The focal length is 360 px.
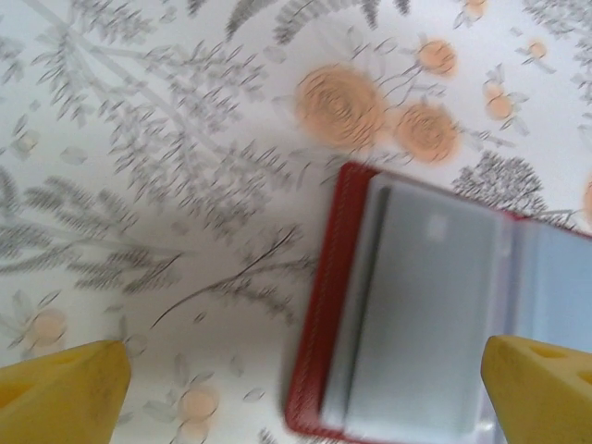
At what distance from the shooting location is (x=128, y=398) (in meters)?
0.123

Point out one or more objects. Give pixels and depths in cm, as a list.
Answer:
- card holder [416,306]: 14.6 cm

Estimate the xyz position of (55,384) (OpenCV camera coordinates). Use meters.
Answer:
(-0.047, 0.031, 0.069)

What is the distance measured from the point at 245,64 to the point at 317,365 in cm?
12.5

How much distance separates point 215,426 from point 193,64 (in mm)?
140

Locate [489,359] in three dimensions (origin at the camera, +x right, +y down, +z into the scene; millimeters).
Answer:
(49, 35, 91)

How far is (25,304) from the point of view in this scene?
12.2 cm

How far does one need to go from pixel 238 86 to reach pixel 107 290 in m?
0.094

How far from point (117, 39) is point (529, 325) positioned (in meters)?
0.210

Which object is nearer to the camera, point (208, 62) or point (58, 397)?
point (58, 397)

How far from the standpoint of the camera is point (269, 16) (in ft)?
0.517

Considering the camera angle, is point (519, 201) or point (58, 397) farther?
point (519, 201)

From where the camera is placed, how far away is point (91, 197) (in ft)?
0.432

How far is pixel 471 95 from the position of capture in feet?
0.559

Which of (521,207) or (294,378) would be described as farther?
(521,207)

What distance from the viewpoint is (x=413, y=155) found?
15.9 centimetres

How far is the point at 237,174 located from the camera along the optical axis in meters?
0.143

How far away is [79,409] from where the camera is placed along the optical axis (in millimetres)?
75
